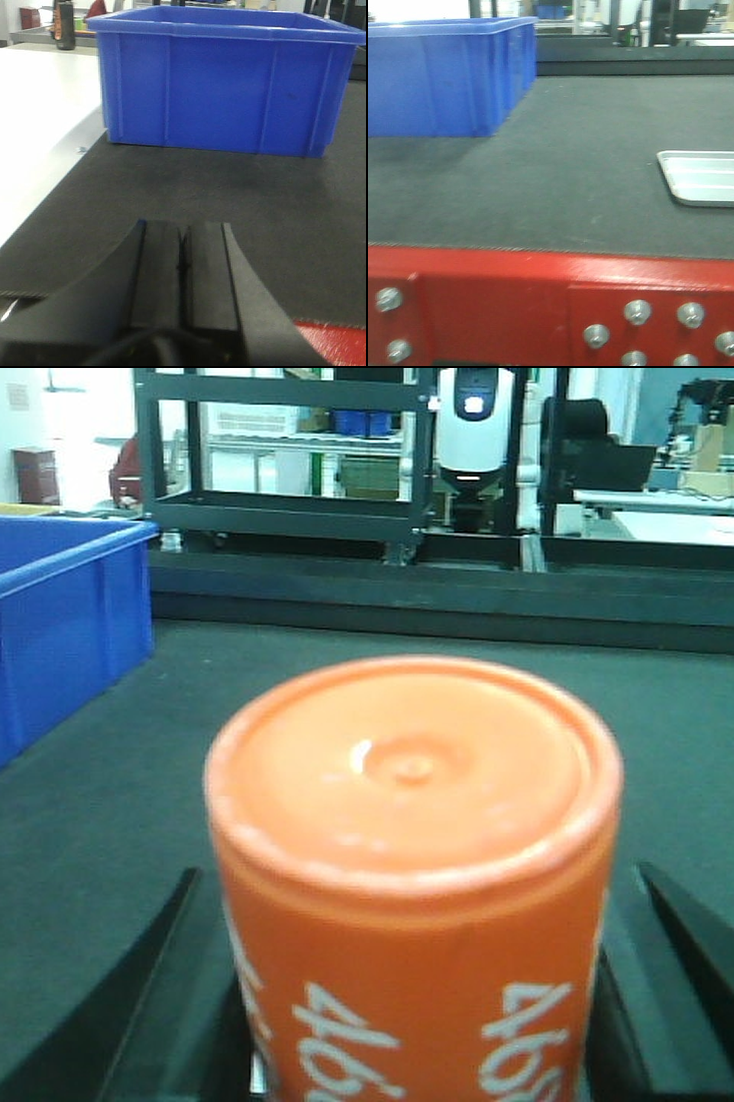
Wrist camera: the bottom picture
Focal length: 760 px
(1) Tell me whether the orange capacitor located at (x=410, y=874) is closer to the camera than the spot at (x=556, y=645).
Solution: Yes.
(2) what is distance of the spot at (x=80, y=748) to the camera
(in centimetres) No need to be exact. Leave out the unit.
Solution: 78
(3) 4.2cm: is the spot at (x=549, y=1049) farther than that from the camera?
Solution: Yes.
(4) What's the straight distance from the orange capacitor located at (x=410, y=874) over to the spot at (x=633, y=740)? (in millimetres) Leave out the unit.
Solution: 786
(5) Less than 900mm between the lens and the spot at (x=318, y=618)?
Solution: No.
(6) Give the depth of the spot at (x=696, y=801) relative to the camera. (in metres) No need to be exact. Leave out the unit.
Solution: 0.69
